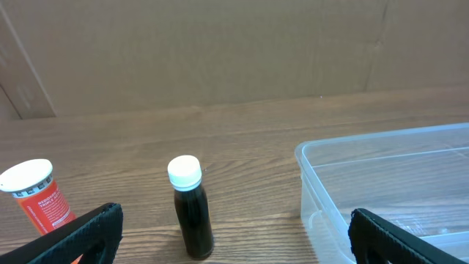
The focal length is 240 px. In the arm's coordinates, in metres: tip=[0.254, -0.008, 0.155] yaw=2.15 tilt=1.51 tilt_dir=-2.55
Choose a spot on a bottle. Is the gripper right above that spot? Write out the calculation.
Bottle: at (185, 171)
Going straight down, the gripper lands: below the image
Offset right in the image ≈ -0.046 m
Offset up in the image ≈ 0.098 m
Image right, in the arm's axes = (cos(yaw), sin(yaw)) = (cos(2.15), sin(2.15)) = (-0.547, 0.837)
Image up, in the arm's axes = (-sin(yaw), cos(yaw)) = (-0.837, -0.547)
Move = offset right * image right + offset up * image up = -0.046 * (-0.547, 0.837) + 0.098 * (-0.837, -0.547) = (-0.057, -0.092) m
New position = tip + move = (0.254, -0.008) + (-0.057, -0.092) = (0.197, -0.100) m
Distance to move = sqrt((-0.057)^2 + (-0.092)^2) = 0.108 m
Lined up (within 0.02 m)? 0.108 >= 0.02, so no
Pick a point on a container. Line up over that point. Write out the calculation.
Container: at (393, 172)
Going straight down, the gripper lands: below the image
Offset right in the image ≈ 0.181 m
Offset up in the image ≈ 0.154 m
Image right, in the arm's axes = (cos(yaw), sin(yaw)) = (cos(2.15), sin(2.15)) = (-0.547, 0.837)
Image up, in the arm's axes = (-sin(yaw), cos(yaw)) = (-0.837, -0.547)
Move = offset right * image right + offset up * image up = 0.181 * (-0.547, 0.837) + 0.154 * (-0.837, -0.547) = (-0.228, 0.067) m
New position = tip + move = (0.254, -0.008) + (-0.228, 0.067) = (0.026, 0.059) m
Distance to move = sqrt((-0.228)^2 + 0.067^2) = 0.238 m
Lined up before moving (within 0.02 m)? 0.238 >= 0.02, so no
